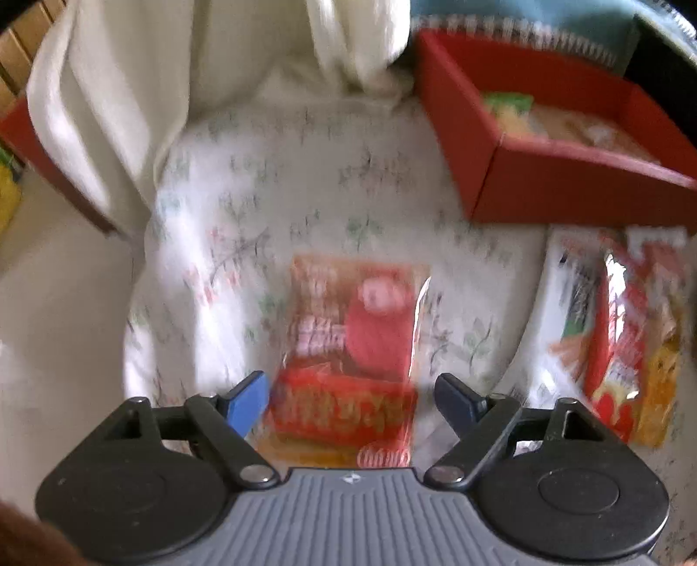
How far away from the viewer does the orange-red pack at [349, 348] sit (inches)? approx. 5.8 inches
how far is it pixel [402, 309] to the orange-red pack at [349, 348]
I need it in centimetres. approx. 3.1 centimetres
